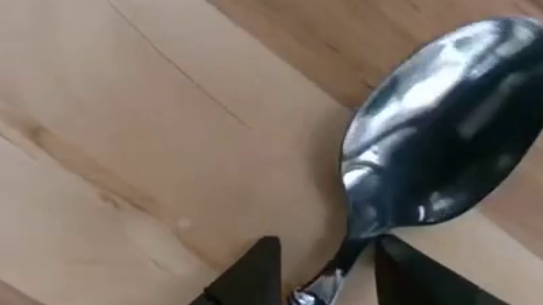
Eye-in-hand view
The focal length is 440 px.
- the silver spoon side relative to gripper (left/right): right
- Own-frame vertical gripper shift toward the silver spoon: up
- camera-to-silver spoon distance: 3.4 in
